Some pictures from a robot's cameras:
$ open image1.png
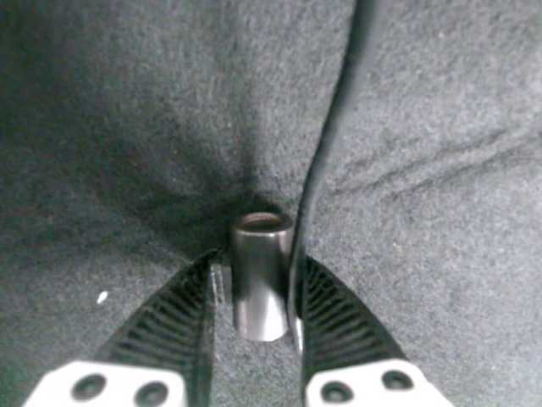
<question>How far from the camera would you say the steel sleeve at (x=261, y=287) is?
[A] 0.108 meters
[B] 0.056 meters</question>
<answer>[A] 0.108 meters</answer>
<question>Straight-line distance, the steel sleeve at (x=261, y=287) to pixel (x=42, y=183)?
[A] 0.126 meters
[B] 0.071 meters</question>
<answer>[B] 0.071 meters</answer>
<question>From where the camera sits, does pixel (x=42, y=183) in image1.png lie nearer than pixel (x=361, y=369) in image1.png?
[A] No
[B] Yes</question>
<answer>[A] No</answer>
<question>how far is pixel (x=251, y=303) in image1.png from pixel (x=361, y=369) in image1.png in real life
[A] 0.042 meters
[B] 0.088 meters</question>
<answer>[A] 0.042 meters</answer>
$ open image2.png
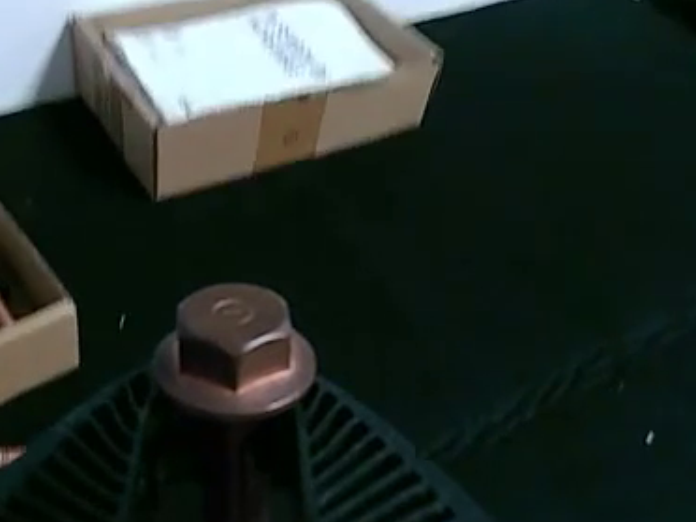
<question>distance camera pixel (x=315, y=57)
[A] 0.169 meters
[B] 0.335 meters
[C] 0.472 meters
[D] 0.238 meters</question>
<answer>[C] 0.472 meters</answer>
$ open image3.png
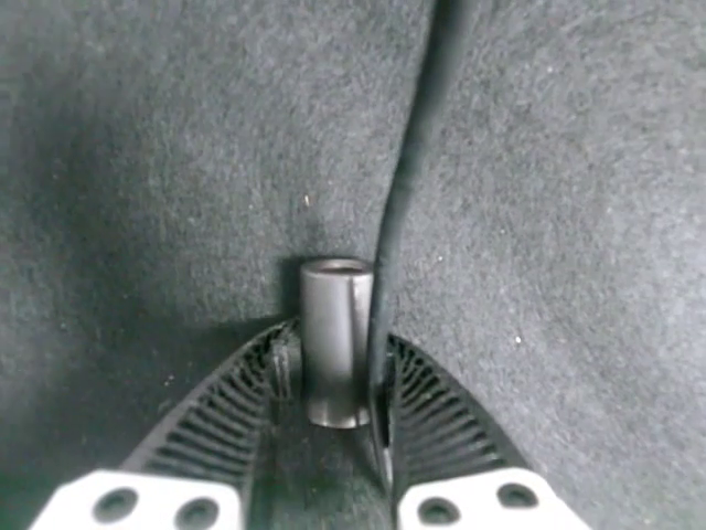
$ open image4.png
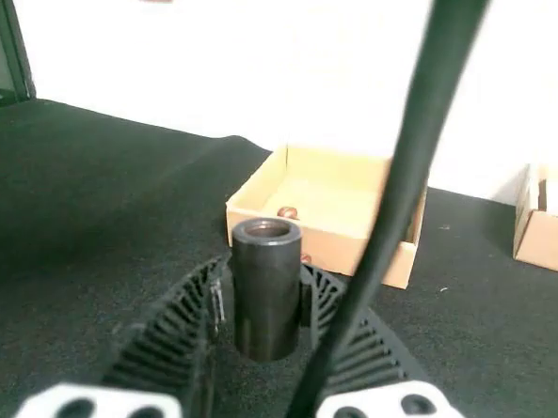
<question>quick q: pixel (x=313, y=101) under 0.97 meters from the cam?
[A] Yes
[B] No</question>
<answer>[A] Yes</answer>
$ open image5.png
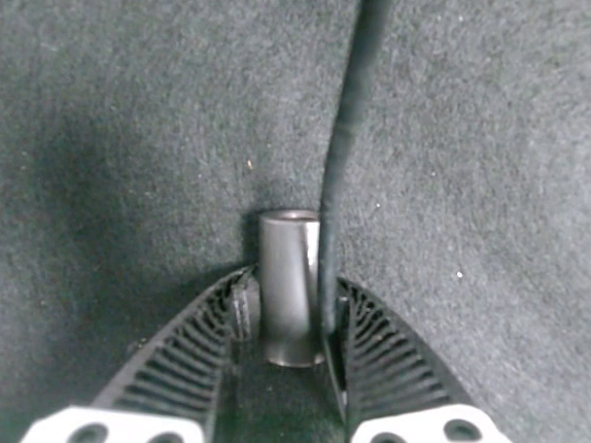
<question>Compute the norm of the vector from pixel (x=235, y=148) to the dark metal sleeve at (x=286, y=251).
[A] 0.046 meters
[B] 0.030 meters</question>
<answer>[B] 0.030 meters</answer>
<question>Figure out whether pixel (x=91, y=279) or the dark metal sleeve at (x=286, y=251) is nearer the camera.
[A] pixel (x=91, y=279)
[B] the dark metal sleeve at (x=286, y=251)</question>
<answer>[B] the dark metal sleeve at (x=286, y=251)</answer>
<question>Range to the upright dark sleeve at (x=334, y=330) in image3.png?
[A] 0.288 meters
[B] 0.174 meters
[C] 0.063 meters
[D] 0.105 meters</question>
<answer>[D] 0.105 meters</answer>
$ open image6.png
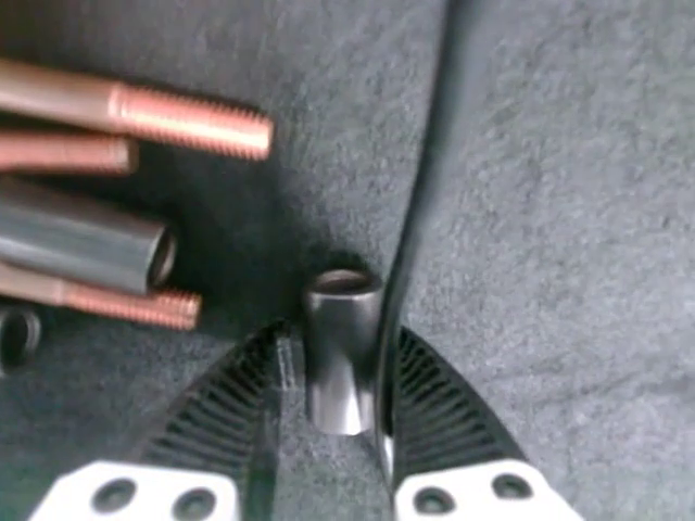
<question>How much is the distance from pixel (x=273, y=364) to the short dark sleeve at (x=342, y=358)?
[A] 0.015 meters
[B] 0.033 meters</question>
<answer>[A] 0.015 meters</answer>
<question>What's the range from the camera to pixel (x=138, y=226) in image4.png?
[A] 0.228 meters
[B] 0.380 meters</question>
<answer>[B] 0.380 meters</answer>
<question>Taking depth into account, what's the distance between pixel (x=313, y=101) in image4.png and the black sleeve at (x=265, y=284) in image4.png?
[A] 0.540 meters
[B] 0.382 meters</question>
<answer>[B] 0.382 meters</answer>
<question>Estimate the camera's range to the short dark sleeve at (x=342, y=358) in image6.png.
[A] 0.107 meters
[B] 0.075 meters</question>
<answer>[A] 0.107 meters</answer>
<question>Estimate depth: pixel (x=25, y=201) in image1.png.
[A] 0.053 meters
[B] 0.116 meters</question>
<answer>[B] 0.116 meters</answer>
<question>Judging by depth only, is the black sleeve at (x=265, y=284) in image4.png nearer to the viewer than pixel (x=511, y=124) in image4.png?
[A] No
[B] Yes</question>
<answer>[B] Yes</answer>
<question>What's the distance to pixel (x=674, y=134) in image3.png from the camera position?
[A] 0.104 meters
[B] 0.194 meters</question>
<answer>[A] 0.104 meters</answer>
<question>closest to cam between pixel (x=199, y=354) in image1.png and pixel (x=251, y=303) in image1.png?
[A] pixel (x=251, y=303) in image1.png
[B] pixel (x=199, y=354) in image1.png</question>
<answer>[B] pixel (x=199, y=354) in image1.png</answer>
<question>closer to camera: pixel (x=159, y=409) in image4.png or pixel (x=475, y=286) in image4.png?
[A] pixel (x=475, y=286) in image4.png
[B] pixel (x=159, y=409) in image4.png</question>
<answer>[B] pixel (x=159, y=409) in image4.png</answer>
